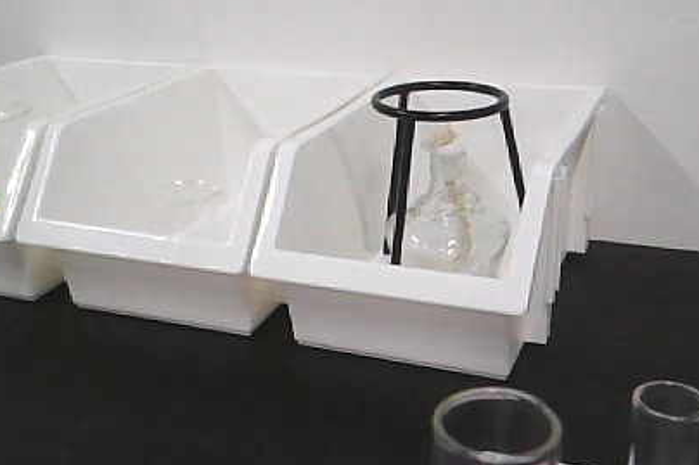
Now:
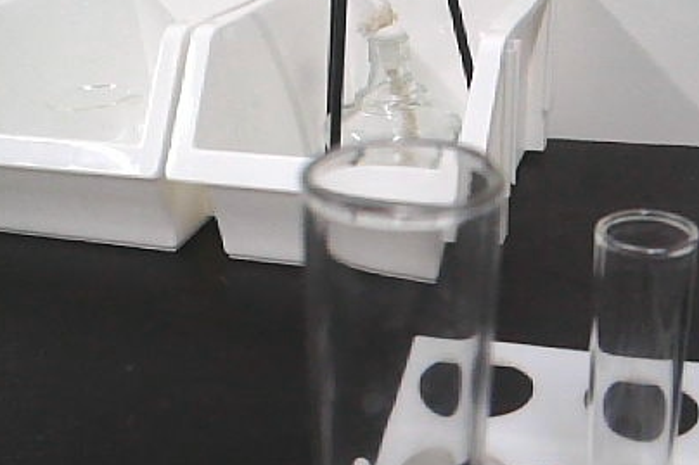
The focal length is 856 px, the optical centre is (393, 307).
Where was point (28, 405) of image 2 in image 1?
out of view
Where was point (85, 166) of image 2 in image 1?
[179, 261]
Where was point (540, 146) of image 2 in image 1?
[582, 248]
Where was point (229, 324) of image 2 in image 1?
[298, 407]
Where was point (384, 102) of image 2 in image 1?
[442, 210]
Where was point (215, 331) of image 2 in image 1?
[286, 413]
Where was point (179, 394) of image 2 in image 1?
out of view
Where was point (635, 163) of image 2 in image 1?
[671, 268]
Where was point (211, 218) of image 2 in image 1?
[283, 305]
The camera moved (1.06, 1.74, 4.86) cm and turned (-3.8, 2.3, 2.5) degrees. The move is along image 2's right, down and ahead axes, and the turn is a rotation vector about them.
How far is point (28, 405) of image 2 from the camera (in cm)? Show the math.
Match in image 1: out of view, so can't triangulate
Depth by eye ≈ 35.3 cm
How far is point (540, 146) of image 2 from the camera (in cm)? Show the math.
Match in image 1: (582, 248)
Lens distortion: small
Without the rotation = (582, 248) rotated by (3.8, -2.3, -2.5) degrees = (543, 184)
Shift in y = 184 − 146 = 38 px
Pixels from centre = 184 − 307 = -123 px
Depth = (focal length × move down − pixels from centre × move ahead) / shift = (856 × 1.74 − (-123) × 4.86) / 38 = (1489.44 − (-597.78)) / 38 = 2087.22 / 38 = 54.9 cm
